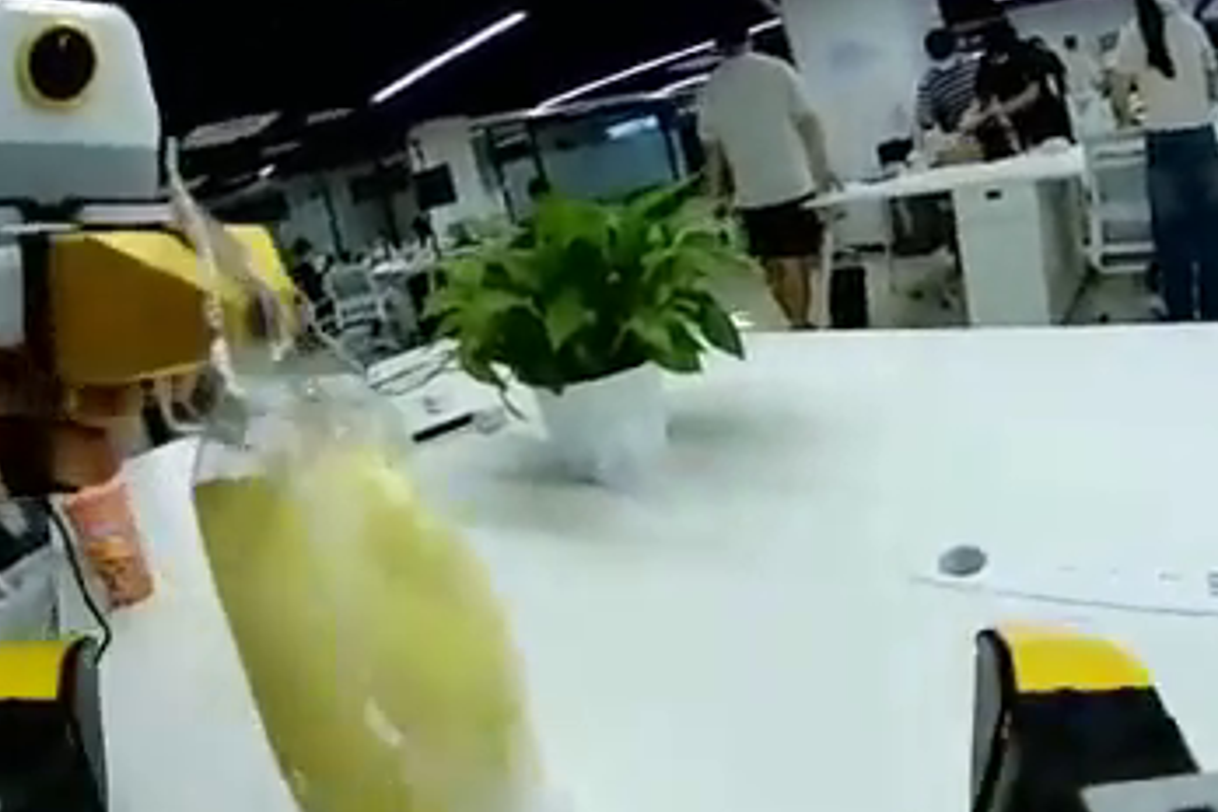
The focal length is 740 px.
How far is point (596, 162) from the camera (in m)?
5.863
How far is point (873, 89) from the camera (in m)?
4.793
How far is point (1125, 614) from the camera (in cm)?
34.0
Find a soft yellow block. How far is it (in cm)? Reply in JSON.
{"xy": [358, 666], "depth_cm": 9.1}
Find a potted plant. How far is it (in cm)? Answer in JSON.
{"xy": [586, 313], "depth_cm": 76.2}
